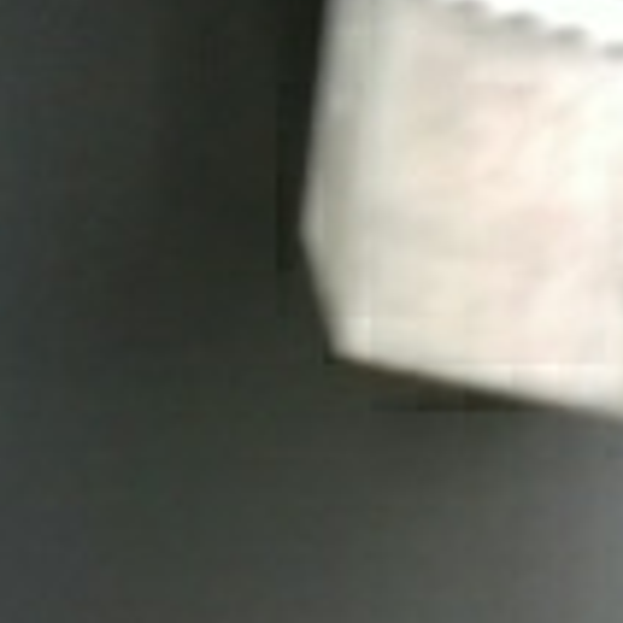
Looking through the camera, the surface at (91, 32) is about eleven centimetres away.
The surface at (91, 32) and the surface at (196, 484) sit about three centimetres from each other.
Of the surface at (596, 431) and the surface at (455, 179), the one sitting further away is the surface at (596, 431).
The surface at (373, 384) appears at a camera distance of twelve centimetres.
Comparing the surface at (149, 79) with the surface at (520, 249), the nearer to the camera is the surface at (520, 249).
